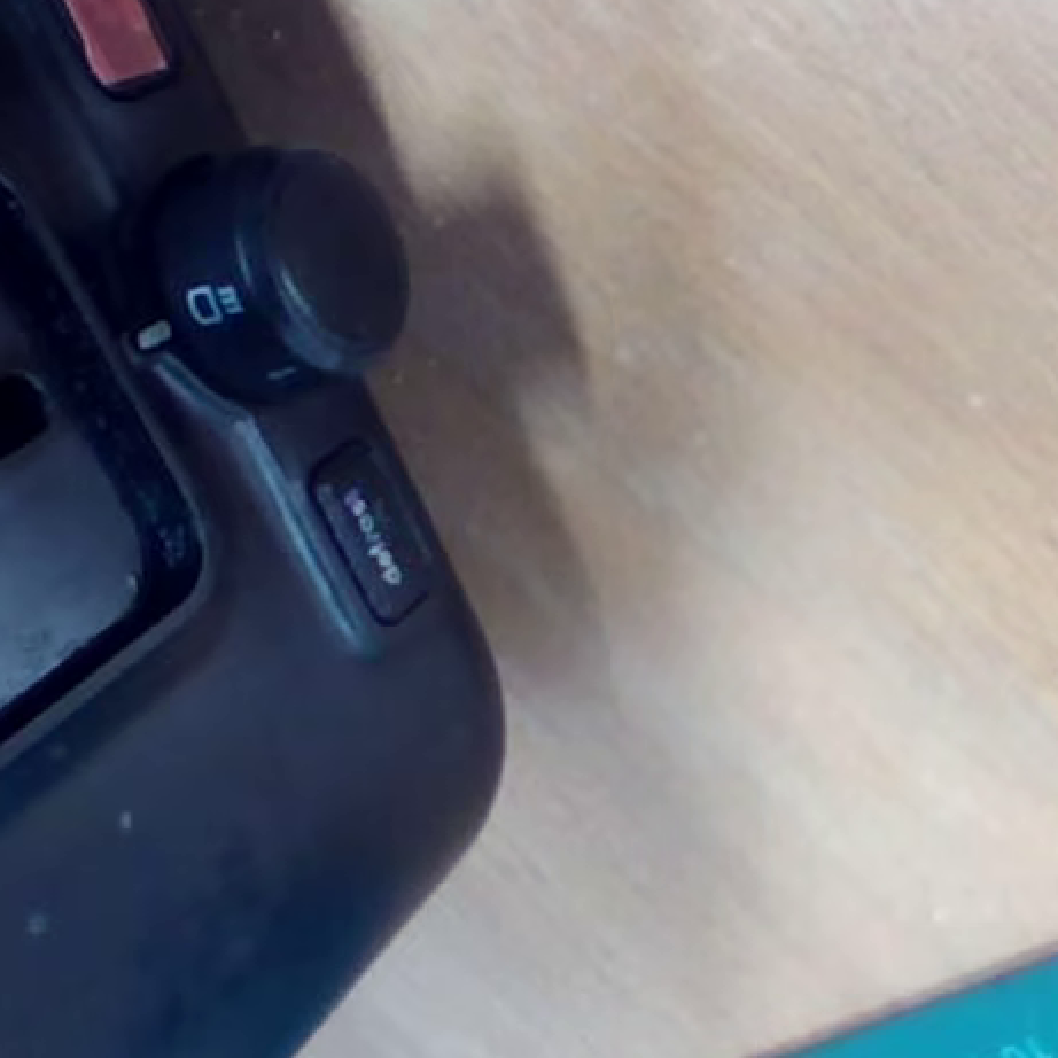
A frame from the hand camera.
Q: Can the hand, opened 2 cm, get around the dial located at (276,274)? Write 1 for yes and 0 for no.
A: 0
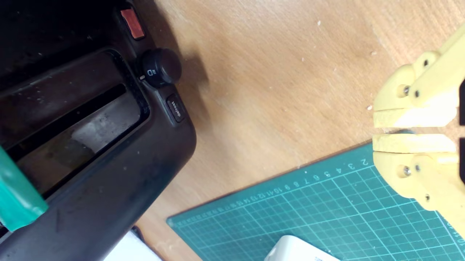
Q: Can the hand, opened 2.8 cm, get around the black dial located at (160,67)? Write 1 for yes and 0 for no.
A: 0
